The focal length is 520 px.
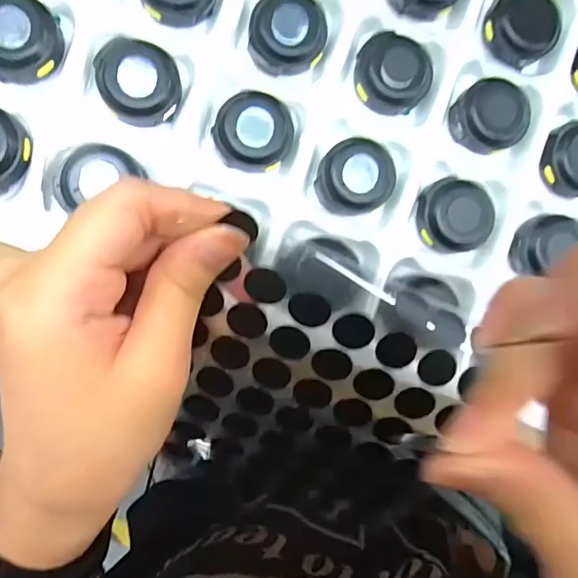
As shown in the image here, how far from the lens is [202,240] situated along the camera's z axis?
0.481ft

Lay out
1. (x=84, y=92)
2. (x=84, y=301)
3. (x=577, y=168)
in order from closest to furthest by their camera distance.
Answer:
(x=84, y=301) < (x=84, y=92) < (x=577, y=168)

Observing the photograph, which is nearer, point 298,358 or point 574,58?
point 298,358

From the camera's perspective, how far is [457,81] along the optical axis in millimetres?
209

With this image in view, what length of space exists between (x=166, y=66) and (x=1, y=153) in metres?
0.07

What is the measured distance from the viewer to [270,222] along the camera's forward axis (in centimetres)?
19.4

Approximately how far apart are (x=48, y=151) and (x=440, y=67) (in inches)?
6.03

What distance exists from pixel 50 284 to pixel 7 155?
8.1 centimetres

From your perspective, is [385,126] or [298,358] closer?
[298,358]

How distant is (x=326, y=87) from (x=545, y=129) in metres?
0.09

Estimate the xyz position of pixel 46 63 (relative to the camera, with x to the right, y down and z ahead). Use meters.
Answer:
(-0.087, -0.081, 0.184)

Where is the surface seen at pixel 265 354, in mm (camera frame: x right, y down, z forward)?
(-8, 22, 175)

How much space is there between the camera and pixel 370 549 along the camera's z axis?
0.811 feet

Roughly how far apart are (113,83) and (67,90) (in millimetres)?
20

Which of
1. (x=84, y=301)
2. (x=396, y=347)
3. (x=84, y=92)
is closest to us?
(x=84, y=301)

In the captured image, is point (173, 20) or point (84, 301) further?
point (173, 20)

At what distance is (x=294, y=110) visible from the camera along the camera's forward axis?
19.5 cm

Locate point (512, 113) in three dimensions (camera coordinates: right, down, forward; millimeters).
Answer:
(89, -69, 204)

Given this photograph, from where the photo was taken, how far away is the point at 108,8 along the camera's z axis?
0.19 m

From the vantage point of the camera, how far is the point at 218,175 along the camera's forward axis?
0.20 m

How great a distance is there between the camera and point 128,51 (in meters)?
0.18

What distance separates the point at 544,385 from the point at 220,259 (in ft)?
0.30

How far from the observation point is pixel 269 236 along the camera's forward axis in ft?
0.64
